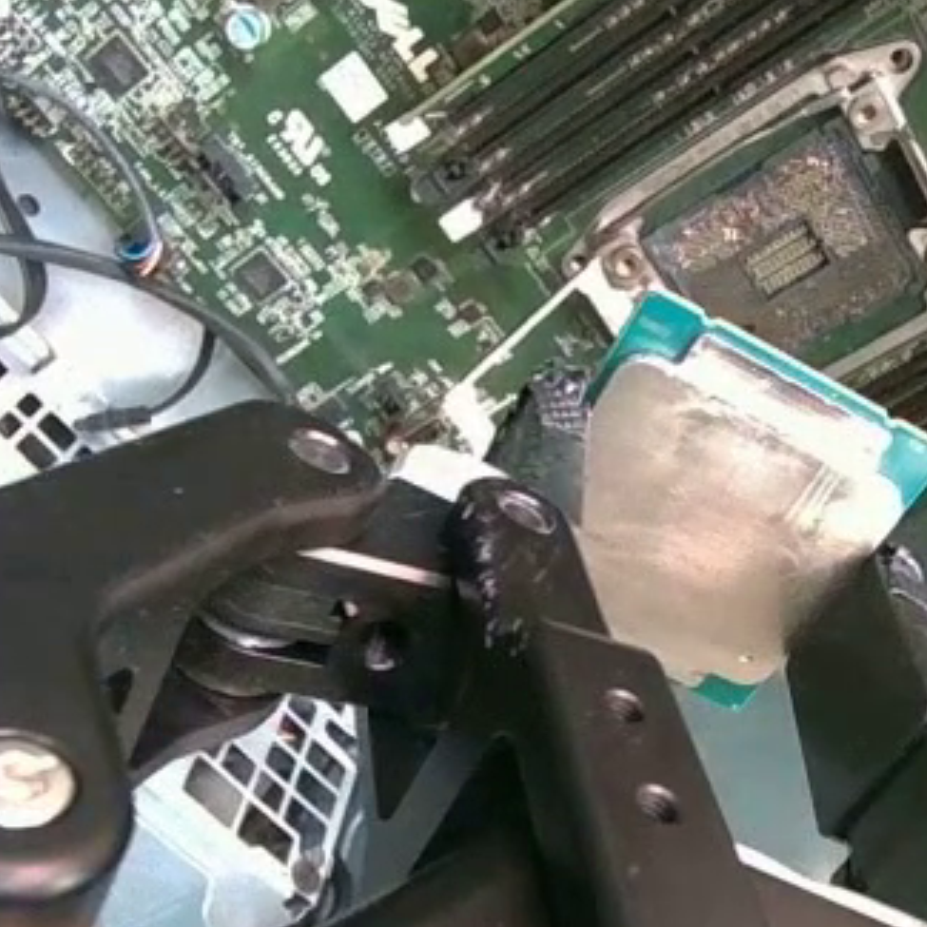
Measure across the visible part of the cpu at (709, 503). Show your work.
Actual size ≈ 3.9 cm
Edges: (587, 432), (838, 578)
Size in pixels = √((838 - 587)² + (578 - 432)²) = 290 px
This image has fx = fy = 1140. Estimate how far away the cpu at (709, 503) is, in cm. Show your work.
Distance = focal length × actual size / size in pixels = 1140 × 3.9 / 290 = 15.3 cm
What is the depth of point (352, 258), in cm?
30.1
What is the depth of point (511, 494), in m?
0.12
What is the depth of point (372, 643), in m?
0.11
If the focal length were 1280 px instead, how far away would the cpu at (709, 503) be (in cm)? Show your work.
Distance = focal length × actual size / size in pixels = 1280 × 3.9 / 290 = 17.2 cm
